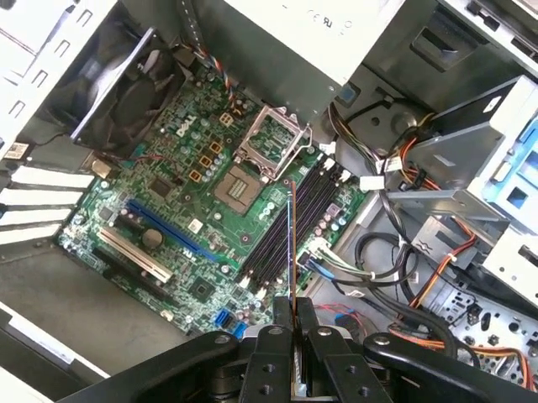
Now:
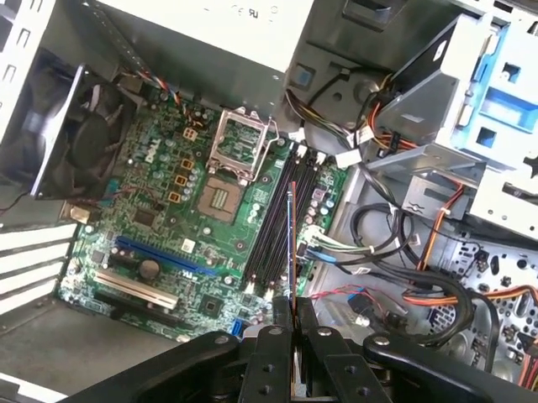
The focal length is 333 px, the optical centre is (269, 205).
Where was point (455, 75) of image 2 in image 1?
[502, 132]
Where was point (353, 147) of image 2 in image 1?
[379, 173]
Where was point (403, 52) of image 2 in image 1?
[452, 96]
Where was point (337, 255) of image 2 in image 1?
[336, 272]
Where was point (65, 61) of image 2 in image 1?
[137, 20]
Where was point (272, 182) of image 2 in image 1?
[292, 186]
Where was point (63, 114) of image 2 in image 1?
[121, 70]
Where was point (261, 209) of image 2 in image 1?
[274, 209]
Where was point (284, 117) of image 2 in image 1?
[319, 128]
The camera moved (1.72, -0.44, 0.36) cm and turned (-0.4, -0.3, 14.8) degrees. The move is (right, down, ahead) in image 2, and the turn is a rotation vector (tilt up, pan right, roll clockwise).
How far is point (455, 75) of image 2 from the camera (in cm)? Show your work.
Same point in image 1: (502, 132)
Lens distortion: small
With the camera's turn undone = (502, 132) rotated by (0.4, 0.3, -14.8) degrees = (478, 72)
Parallax in x = 478 − 455 = 23 px
Pixels from centre = 478 − 269 = 209 px
Depth = (focal length × move right − pixels from centre × move ahead) / parallax = (333 × 1.72 − 209 × 0.36) / 23 = (572.76 − 75.24) / 23 = 497.52 / 23 = 21.6 cm
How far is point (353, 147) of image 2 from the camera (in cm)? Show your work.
Same point in image 1: (379, 173)
Lens distortion: small
With the camera's turn undone = (379, 173) rotated by (0.4, 0.3, -14.8) degrees = (369, 143)
Parallax in x = 369 − 353 = 16 px
Pixels from centre = 369 − 269 = 100 px
Depth = (focal length × move right − pixels from centre × move ahead) / parallax = (333 × 1.72 − 100 × 0.36) / 16 = (572.76 − 36) / 16 = 536.76 / 16 = 33.5 cm
